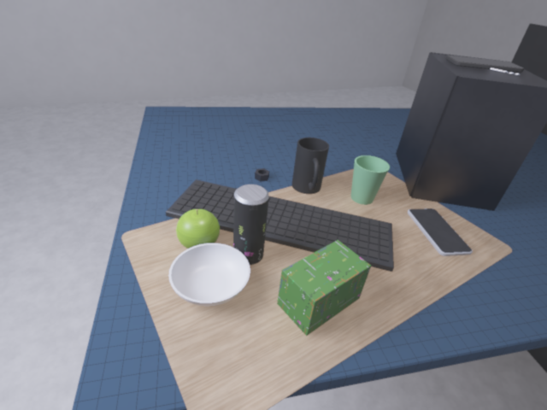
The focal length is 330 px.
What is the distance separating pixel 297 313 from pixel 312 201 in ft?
1.055

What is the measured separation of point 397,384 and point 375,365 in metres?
0.921

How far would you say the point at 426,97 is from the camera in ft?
2.568

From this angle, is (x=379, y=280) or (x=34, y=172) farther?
(x=34, y=172)

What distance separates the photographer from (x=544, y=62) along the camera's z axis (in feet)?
3.981

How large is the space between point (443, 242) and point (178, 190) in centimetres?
55.8

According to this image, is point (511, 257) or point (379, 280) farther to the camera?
point (511, 257)

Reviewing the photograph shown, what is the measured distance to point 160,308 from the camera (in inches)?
18.81

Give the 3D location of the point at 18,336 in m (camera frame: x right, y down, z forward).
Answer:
(-0.938, 0.482, 1.215)

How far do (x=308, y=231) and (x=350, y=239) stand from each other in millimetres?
78

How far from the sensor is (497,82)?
2.017 ft

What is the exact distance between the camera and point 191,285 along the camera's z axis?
0.511m

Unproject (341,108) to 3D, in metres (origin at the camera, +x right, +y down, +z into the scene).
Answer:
(0.260, -0.368, 1.264)

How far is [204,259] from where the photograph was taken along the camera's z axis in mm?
547

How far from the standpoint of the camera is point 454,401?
1155mm

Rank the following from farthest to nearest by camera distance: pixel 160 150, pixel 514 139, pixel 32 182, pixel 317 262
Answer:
pixel 32 182 → pixel 160 150 → pixel 514 139 → pixel 317 262

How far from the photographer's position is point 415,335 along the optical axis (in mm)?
480
